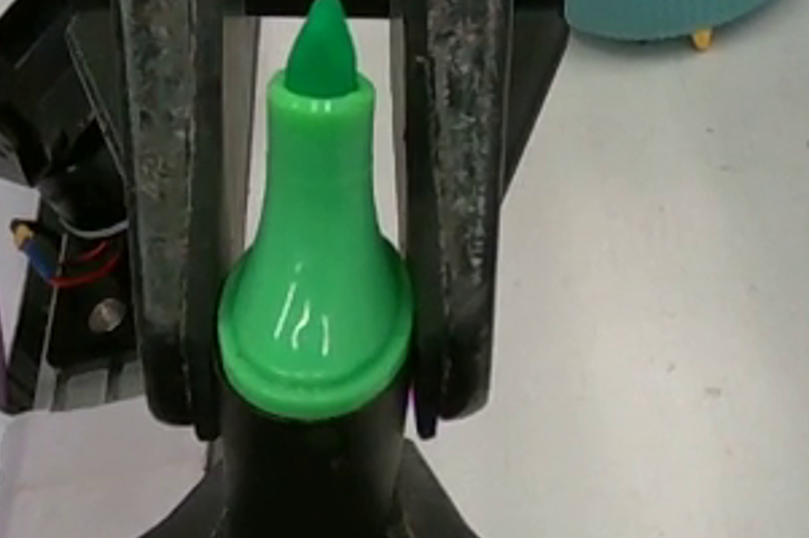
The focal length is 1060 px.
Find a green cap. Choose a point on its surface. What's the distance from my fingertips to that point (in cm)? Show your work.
Where the fingertips would meet: at (329, 459), depth ≈ 14.9 cm
Green cap: at (315, 310), depth ≈ 8.5 cm
Ahead = object depth − fingertip depth = 8.5 − 14.9 = -6.4 cm
Right of the fingertips ≈ 0.2 cm
Down from the fingertips ≈ -1.9 cm
Distance = √(ahead² + right² + down²) = √((-6.4)² + 0.2² + (-1.9)²) = 6.7 cm
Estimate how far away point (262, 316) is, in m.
0.086
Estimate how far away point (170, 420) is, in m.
0.094
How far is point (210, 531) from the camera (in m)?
0.105
